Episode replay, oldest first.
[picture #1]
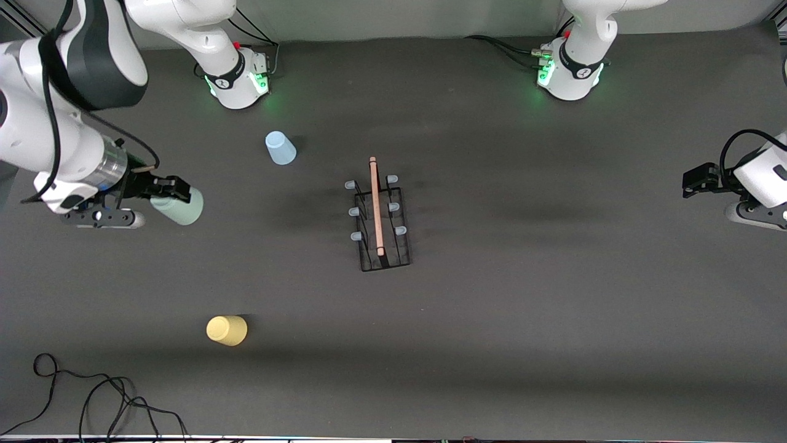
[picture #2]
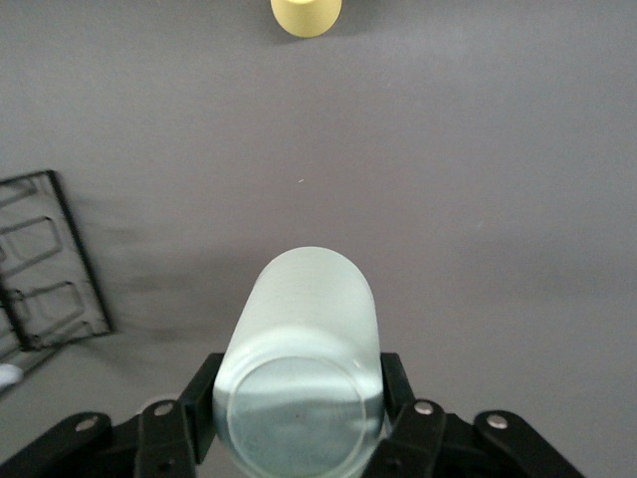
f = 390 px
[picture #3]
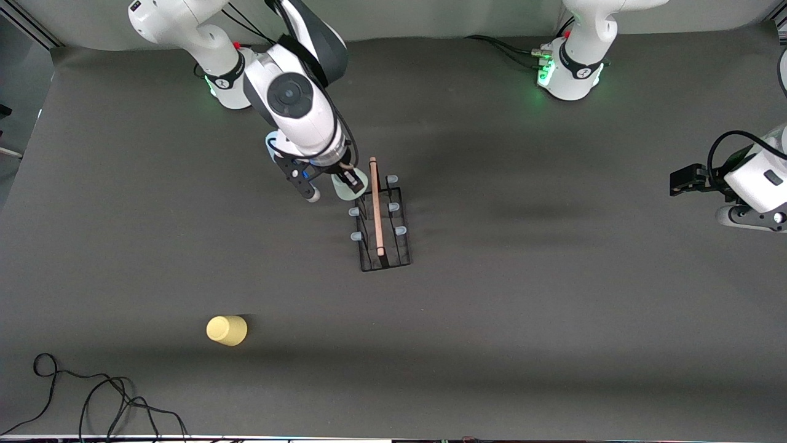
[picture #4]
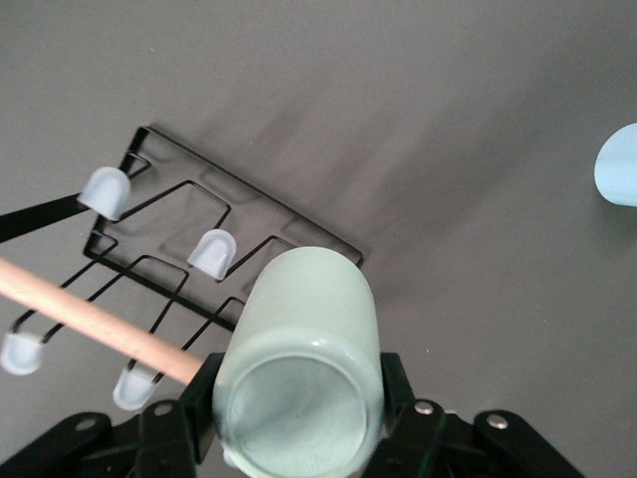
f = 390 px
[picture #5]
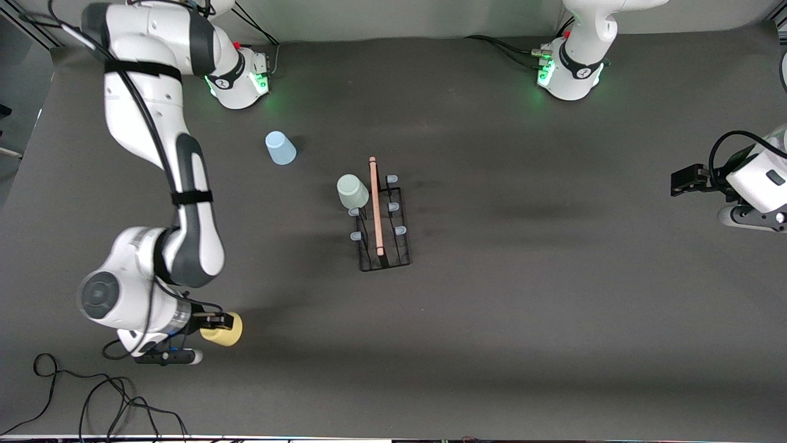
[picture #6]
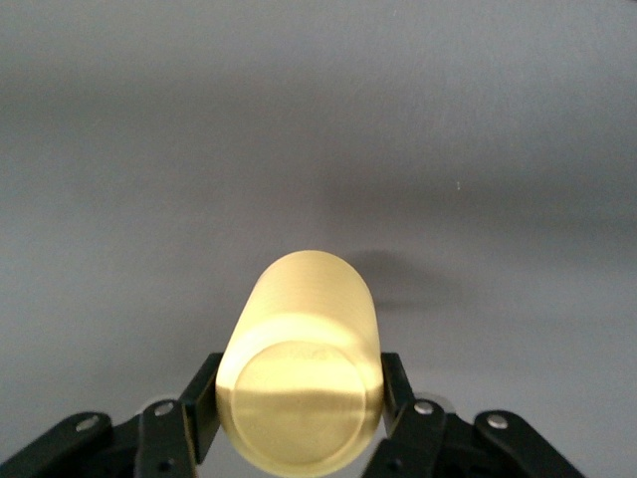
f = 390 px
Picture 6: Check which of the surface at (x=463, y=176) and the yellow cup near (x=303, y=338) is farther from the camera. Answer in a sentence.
From the camera's viewpoint, the farther of the surface at (x=463, y=176) and the yellow cup near (x=303, y=338) is the surface at (x=463, y=176).
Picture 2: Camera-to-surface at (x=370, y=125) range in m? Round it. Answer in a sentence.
The surface at (x=370, y=125) lies at roughly 0.44 metres from the camera.
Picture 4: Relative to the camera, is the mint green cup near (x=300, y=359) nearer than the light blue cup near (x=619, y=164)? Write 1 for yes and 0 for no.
1
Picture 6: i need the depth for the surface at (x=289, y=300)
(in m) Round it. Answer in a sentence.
The surface at (x=289, y=300) is at a depth of 0.14 metres.
